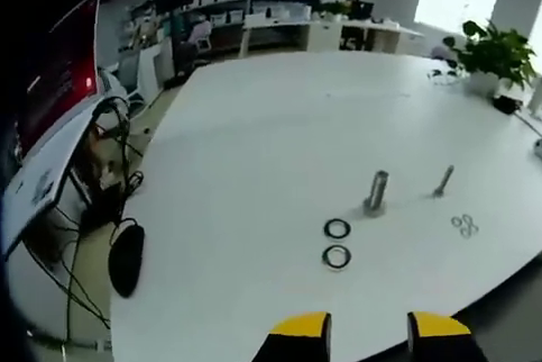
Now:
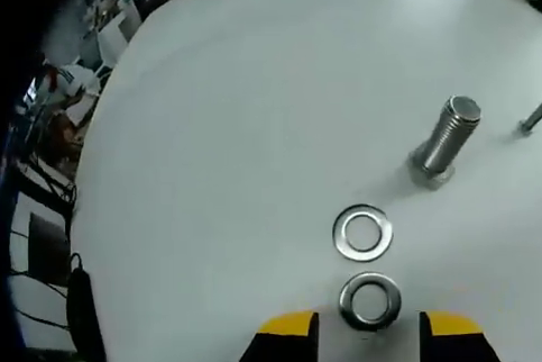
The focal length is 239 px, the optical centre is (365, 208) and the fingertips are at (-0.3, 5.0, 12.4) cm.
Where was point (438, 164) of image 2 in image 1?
[375, 204]
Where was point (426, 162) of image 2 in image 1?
[371, 203]
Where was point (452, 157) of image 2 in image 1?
[380, 199]
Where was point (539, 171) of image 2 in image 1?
[444, 214]
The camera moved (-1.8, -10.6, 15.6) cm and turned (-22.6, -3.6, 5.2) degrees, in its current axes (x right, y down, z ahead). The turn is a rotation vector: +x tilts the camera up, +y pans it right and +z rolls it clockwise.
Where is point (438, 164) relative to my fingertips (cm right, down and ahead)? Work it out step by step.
Same point in image 1: (375, 204)
Lens distortion: small
With the camera's turn undone = (375, 204) rotated by (22.6, 3.6, -5.2) degrees = (387, 102)
Shift in y = 102 - 164 = -62 px
Pixels from centre = 102 - 208 = -106 px
Depth = (focal length * move down - pixels from centre * move ahead) / shift = (239 * (-10.6) - (-106) * 15.6) / (-62) = (-2533.4 - (-1653.6)) / (-62) = -879.8 / (-62) = 14.2 cm
Right of the camera: about 4.5 cm
Down from the camera: about -2.7 cm
From the fingertips = (right, down, depth) - fingertips = (4.5, -2.7, 14.2) - (-0.3, 5.0, 12.4) = (4.8, -7.7, 1.8) cm
Would the fingertips close on that exact spot? no
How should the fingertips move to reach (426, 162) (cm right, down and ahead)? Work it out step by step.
Same point in image 1: (371, 203)
Lens distortion: small
With the camera's turn undone = (371, 203) rotated by (22.6, 3.6, -5.2) degrees = (382, 101)
Shift in y = 101 - 162 = -61 px
Pixels from centre = 101 - 208 = -107 px
Depth = (focal length * move down - pixels from centre * move ahead) / shift = (239 * (-10.6) - (-107) * 15.6) / (-61) = (-2533.4 - (-1669.2)) / (-61) = -864.2 / (-61) = 14.2 cm
Right of the camera: about 3.8 cm
Down from the camera: about -2.8 cm
From the fingertips = (right, down, depth) - fingertips = (3.8, -2.8, 14.2) - (-0.3, 5.0, 12.4) = (4.1, -7.8, 1.8) cm
Would the fingertips close on that exact spot? no
